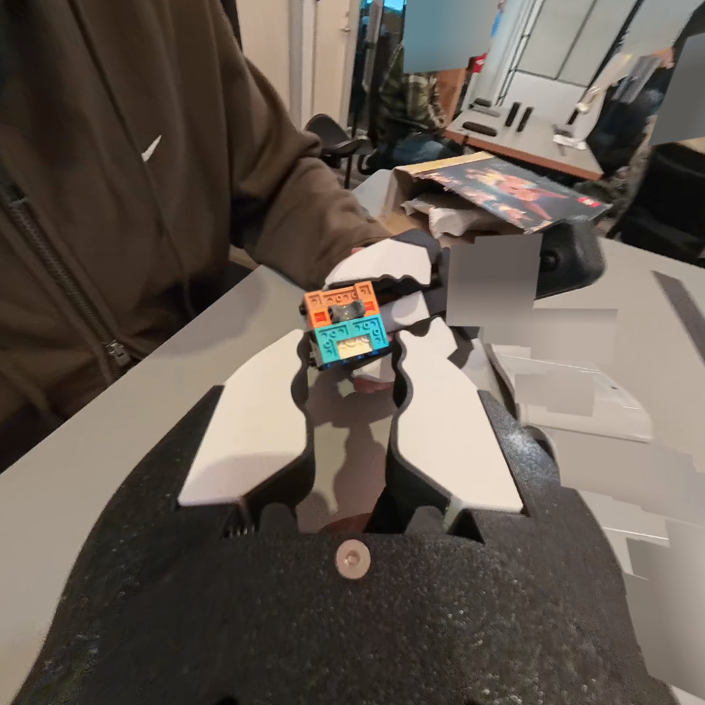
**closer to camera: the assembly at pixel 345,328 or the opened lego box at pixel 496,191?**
The assembly is closer to the camera.

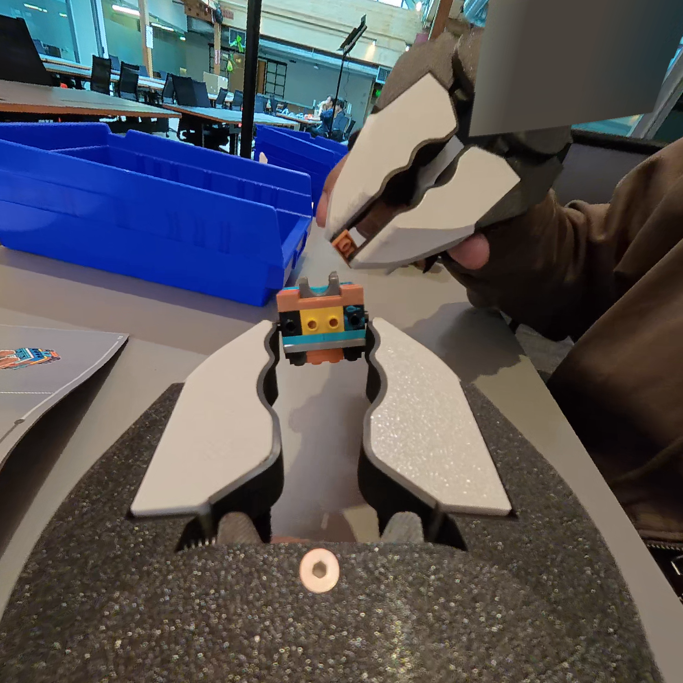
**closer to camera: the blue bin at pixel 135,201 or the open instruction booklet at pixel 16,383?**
The open instruction booklet is closer to the camera.

